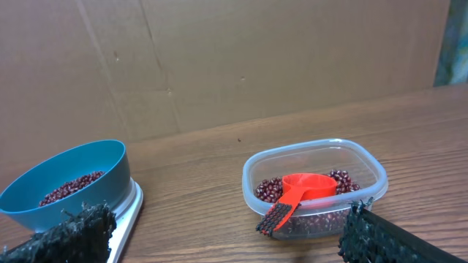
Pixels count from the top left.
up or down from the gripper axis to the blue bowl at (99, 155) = down
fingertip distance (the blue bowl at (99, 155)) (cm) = 40.4
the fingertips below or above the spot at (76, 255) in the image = above
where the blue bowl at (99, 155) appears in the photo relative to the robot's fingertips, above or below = above
